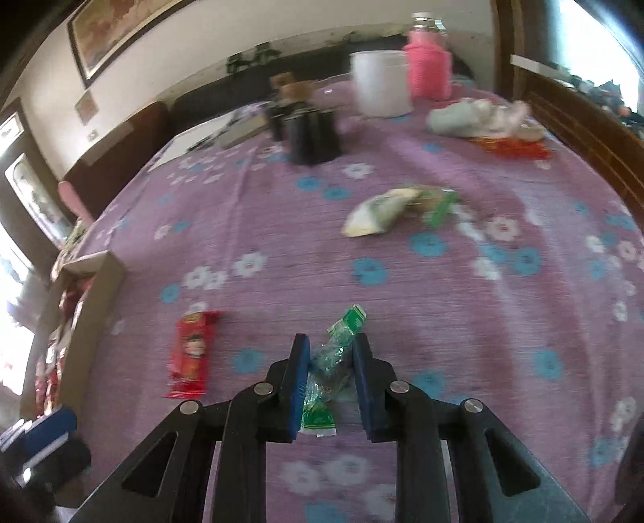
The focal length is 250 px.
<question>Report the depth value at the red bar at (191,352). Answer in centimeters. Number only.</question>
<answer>13.5</answer>
